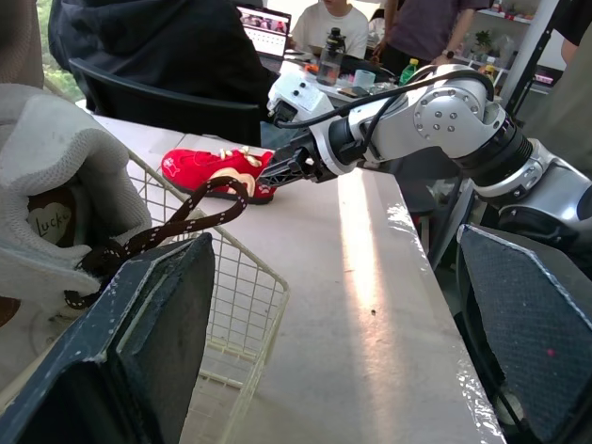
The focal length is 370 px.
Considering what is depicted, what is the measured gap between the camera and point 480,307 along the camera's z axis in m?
0.089

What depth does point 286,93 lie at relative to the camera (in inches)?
14.43

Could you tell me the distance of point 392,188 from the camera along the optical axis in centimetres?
66.2

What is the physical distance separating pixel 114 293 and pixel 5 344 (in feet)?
0.403

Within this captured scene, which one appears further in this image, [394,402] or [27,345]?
[394,402]

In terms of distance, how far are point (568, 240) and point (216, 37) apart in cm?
73.2

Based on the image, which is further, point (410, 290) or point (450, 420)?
point (410, 290)

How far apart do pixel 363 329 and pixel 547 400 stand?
0.306 m

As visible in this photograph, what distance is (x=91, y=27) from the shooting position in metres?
0.786

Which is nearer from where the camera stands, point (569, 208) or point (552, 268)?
point (552, 268)

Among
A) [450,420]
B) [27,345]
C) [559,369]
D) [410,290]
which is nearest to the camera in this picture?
[559,369]

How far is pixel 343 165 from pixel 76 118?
0.939 ft

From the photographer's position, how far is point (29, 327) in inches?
5.93

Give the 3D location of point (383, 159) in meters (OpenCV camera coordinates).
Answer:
(0.087, -0.062, 0.367)

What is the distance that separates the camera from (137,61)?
0.796 meters

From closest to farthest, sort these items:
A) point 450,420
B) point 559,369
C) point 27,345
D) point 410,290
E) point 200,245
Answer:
1. point 559,369
2. point 200,245
3. point 27,345
4. point 450,420
5. point 410,290

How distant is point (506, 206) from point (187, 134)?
0.543 m

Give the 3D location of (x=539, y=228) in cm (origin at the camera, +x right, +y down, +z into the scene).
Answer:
(21.5, 0.5, 32.3)

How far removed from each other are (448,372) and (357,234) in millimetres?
216

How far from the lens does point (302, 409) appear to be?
10.94 inches

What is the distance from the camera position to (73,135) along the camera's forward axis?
0.402 feet

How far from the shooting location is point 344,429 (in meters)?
0.271

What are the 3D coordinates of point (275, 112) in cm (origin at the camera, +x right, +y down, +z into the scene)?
(-2.1, -11.2, 38.2)
